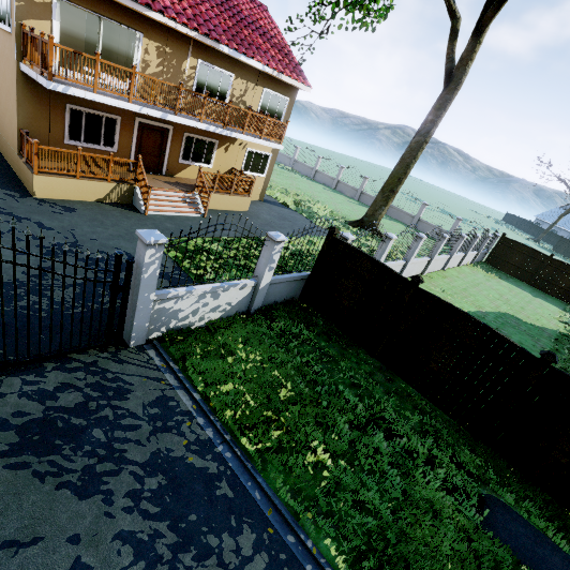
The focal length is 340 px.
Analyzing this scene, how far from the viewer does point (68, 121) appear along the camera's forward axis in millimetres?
12759

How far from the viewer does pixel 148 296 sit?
666 cm

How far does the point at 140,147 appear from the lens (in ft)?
49.8

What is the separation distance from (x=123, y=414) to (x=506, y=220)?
303ft

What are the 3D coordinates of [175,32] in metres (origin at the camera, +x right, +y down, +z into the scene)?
(-4.42, -10.02, 13.81)

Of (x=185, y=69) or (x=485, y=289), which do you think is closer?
(x=185, y=69)

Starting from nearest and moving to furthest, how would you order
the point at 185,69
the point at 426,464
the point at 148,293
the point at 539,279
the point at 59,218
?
1. the point at 148,293
2. the point at 426,464
3. the point at 59,218
4. the point at 185,69
5. the point at 539,279

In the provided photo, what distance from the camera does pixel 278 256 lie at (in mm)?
8940

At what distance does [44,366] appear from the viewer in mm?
5830

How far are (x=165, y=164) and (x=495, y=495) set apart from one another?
16.9 metres

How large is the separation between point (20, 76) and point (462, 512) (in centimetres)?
1711

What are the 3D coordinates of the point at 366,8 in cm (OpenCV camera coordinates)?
(365, -1251, 1621)

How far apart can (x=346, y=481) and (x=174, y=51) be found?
53.5 ft

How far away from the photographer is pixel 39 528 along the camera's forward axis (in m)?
3.87

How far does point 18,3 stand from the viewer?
1039cm

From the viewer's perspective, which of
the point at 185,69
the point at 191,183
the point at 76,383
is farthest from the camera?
the point at 191,183

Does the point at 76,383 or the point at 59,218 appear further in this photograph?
the point at 59,218

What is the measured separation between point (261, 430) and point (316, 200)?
926 inches

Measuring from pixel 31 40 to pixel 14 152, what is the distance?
4130 mm

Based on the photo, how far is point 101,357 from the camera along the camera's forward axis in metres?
6.47

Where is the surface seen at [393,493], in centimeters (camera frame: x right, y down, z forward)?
(192, 372, 609)

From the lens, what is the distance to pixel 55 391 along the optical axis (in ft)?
18.0

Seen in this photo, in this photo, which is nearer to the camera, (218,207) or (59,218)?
(59,218)
